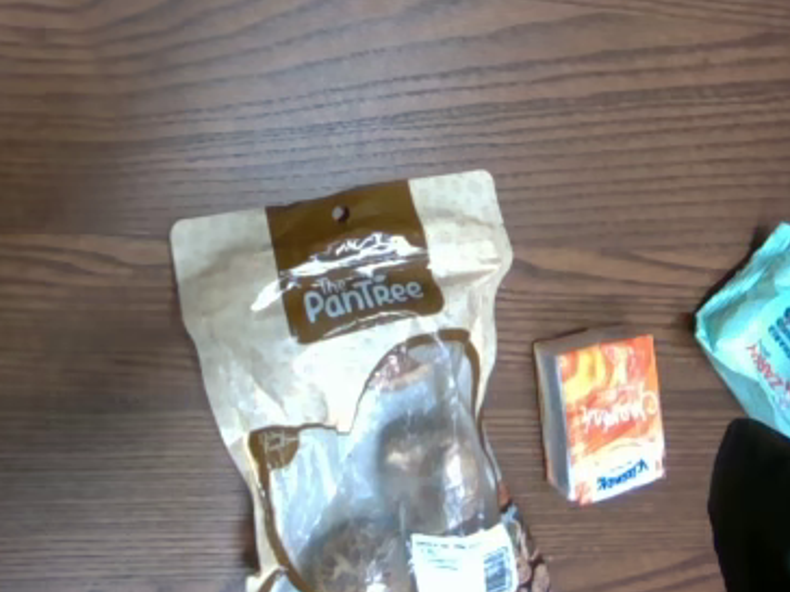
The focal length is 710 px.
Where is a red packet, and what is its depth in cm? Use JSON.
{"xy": [595, 367], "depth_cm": 33.2}
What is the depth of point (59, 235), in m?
0.306
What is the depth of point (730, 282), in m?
0.358
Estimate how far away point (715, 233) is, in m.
0.370
